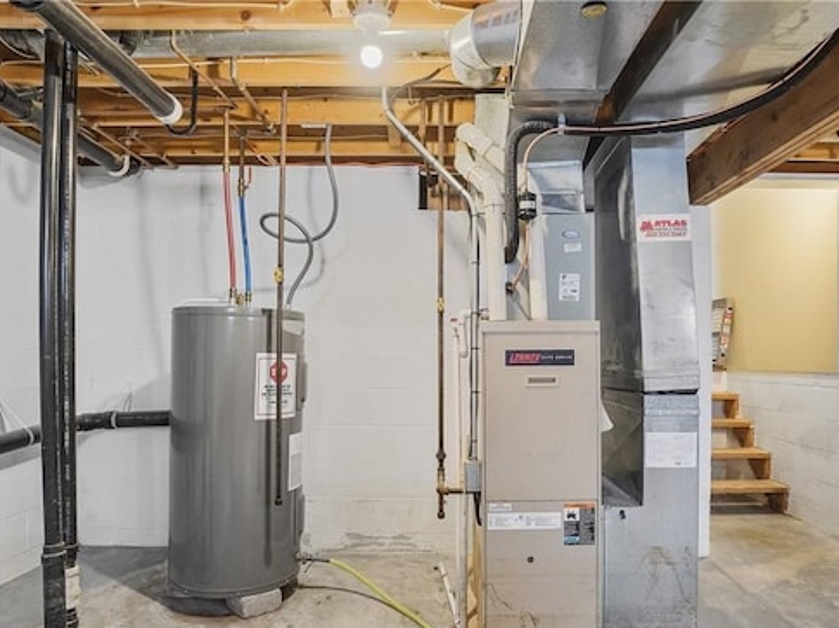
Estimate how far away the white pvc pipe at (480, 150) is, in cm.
247.7
